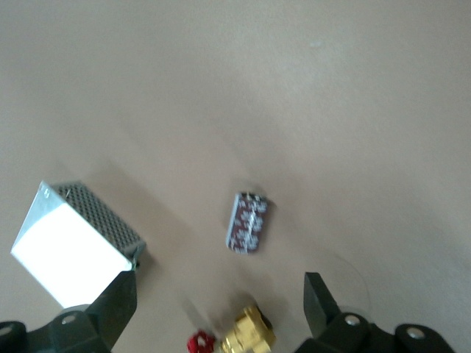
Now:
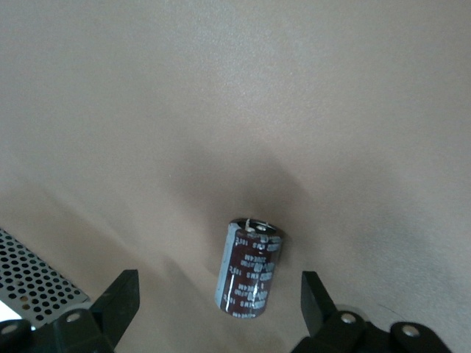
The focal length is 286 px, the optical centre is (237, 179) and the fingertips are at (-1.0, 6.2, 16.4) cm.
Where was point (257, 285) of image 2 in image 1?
[251, 233]
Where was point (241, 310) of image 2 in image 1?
[240, 248]
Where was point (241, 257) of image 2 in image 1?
[241, 213]
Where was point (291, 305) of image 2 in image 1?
[276, 252]
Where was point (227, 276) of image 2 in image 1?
[233, 225]
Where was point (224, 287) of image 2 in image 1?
[230, 233]
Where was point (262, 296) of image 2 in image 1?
[254, 241]
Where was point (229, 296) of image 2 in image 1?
[233, 238]
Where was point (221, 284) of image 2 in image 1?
[229, 231]
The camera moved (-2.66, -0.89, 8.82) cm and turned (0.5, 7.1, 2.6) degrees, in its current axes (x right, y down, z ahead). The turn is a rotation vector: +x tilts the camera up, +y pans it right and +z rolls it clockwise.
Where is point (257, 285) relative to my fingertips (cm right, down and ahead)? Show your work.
Match in image 1: (251, 233)
Lens distortion: small
Corrected for the turn = (251, 233) rotated by (-0.5, -7.1, -2.6) degrees = (218, 236)
Disparity in y = 236 - 285 = -49 px
Pixels from centre = 236 - 179 = 57 px
Depth = (focal length * move down - pixels from centre * move ahead) / disparity = (286 * (-0.89) - 57 * 8.82) / (-49) = (-254.54 - 502.74) / (-49) = -757.28 / (-49) = 15.5 cm
Right of the camera = (x - centre x) * depth / focal length = (257 - 237) * 15.5 / 286 = 1.1 cm
Down from the camera = (y - centre y) * depth / focal length = (285 - 179) * 15.5 / 286 = 5.7 cm
From the fingertips = (right, down, depth) - fingertips = (1.1, 5.7, 15.5) - (-1.0, 6.2, 16.4) = (2.1, -0.5, -0.9) cm
Between the fingers? maybe
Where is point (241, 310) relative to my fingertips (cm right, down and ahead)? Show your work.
Match in image 1: (240, 248)
Lens distortion: small
Corrected for the turn = (240, 248) rotated by (-0.5, -7.1, -2.6) degrees = (208, 252)
Disparity in y = 252 - 310 = -58 px
Pixels from centre = 252 - 179 = 73 px
Depth = (focal length * move down - pixels from centre * move ahead) / disparity = (286 * (-0.89) - 73 * 8.82) / (-58) = (-254.54 - 643.86) / (-58) = -898.4 / (-58) = 15.5 cm
Right of the camera = (x - centre x) * depth / focal length = (241 - 237) * 15.5 / 286 = 0.2 cm
Down from the camera = (y - centre y) * depth / focal length = (310 - 179) * 15.5 / 286 = 7.1 cm
From the fingertips = (right, down, depth) - fingertips = (0.2, 7.1, 15.5) - (-1.0, 6.2, 16.4) = (1.2, 0.9, -0.9) cm
Between the fingers? yes
